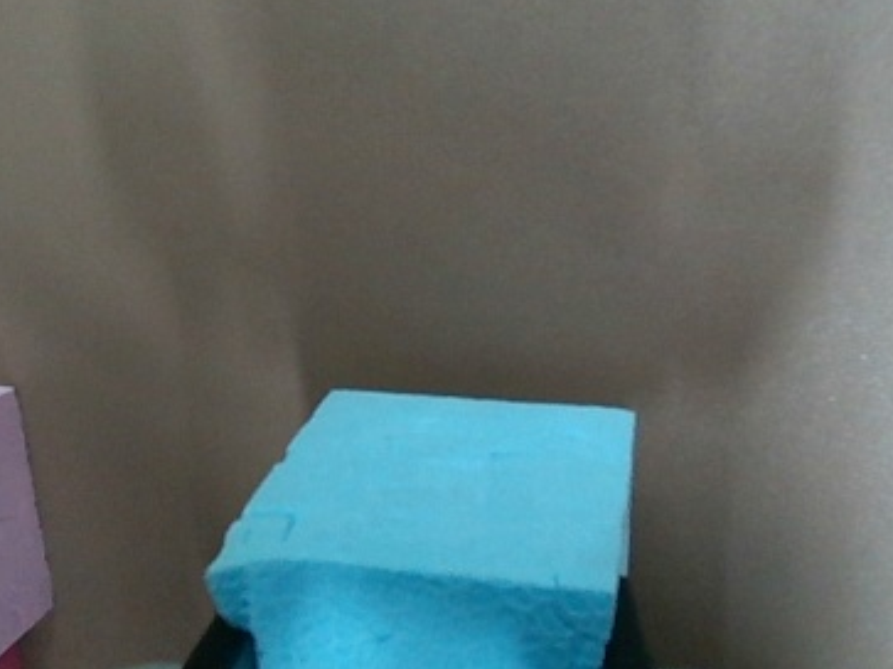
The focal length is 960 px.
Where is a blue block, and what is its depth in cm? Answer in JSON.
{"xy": [419, 569], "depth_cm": 12.4}
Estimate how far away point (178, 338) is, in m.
0.210
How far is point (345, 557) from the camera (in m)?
0.125
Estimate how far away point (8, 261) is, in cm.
21.4
